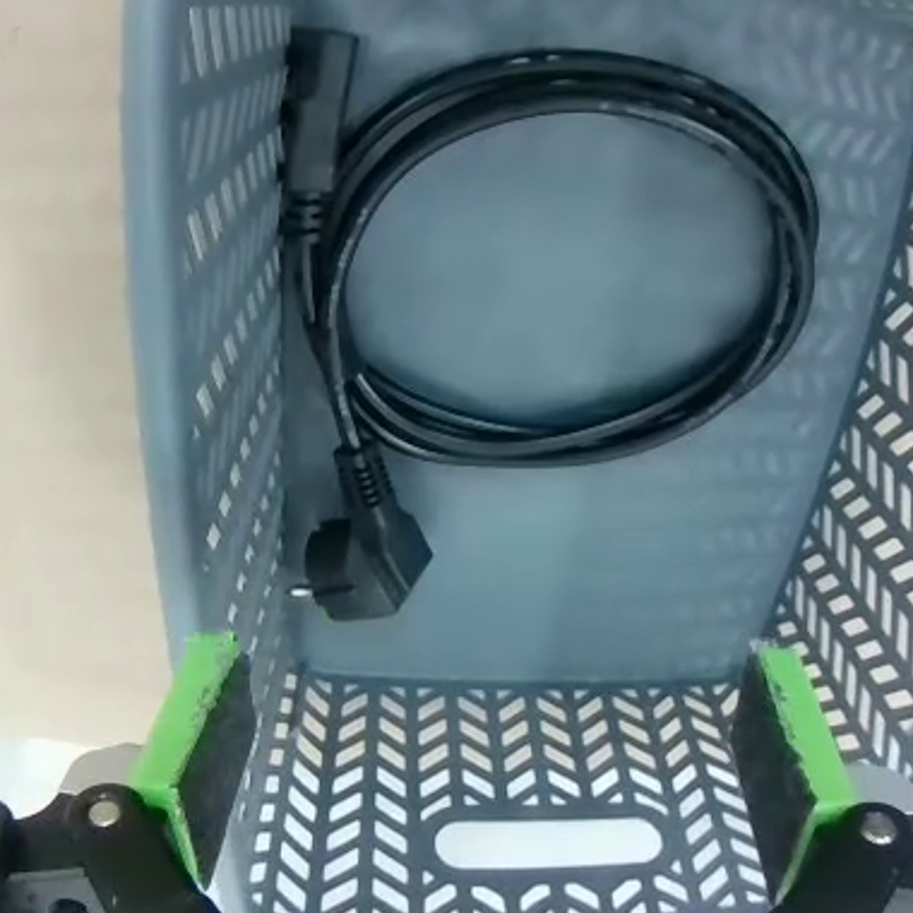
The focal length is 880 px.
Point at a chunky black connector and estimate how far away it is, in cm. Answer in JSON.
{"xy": [363, 558], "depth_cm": 28.5}
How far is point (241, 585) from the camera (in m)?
0.224
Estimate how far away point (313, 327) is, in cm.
26.2
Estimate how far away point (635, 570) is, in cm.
33.3
